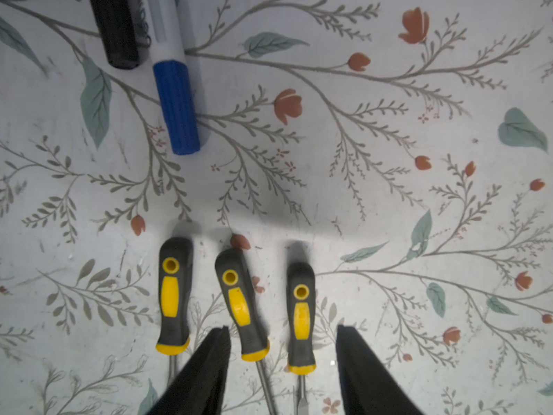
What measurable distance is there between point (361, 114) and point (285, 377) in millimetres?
151

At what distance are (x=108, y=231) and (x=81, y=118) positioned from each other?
0.056 metres

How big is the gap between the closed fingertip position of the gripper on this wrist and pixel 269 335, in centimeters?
5.0

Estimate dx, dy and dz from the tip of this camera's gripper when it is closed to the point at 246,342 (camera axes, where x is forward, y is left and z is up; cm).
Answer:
(3.2, 1.8, -1.8)

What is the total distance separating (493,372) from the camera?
0.147m

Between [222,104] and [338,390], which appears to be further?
[338,390]

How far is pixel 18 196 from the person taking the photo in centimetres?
12.5

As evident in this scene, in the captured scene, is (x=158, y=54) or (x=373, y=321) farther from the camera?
(x=373, y=321)

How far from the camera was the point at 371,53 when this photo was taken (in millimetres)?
117

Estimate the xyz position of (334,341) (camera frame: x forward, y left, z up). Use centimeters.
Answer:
(14.1, -3.5, -7.6)

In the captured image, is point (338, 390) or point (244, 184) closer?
point (244, 184)

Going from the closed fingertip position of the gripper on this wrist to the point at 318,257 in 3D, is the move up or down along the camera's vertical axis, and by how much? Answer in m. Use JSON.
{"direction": "up", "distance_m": 0.023}

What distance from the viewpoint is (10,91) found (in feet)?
0.383

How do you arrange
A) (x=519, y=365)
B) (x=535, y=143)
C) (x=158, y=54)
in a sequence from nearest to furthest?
(x=158, y=54), (x=535, y=143), (x=519, y=365)

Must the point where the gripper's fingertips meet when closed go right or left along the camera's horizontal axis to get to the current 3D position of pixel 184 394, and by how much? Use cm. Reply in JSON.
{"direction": "left", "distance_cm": 2.6}

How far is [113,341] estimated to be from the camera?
5.46 inches

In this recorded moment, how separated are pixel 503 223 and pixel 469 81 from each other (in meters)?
0.077

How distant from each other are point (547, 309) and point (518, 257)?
4.0 centimetres

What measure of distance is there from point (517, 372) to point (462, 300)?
0.207ft

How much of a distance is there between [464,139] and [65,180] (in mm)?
214

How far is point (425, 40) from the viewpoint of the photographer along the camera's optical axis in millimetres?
117

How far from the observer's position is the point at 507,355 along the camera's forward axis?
0.145 m

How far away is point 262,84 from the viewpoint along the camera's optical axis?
0.119 meters

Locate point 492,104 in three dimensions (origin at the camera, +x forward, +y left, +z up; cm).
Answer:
(12.2, -11.5, 5.2)

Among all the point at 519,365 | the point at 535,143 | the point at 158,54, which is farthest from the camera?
the point at 519,365

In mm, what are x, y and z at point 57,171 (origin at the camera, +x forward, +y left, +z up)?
(123, 115, 18)

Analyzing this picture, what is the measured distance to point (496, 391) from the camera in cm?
14.9
